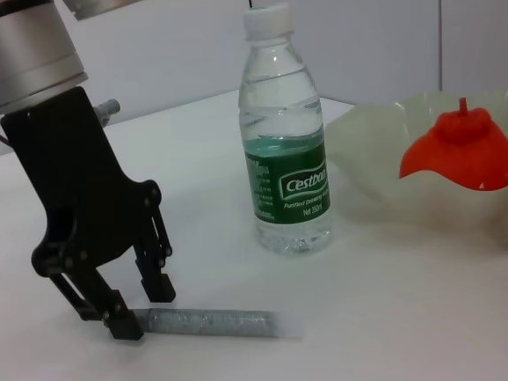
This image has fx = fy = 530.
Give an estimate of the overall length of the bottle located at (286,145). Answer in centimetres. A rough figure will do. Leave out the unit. 18
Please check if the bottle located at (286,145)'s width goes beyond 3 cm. Yes
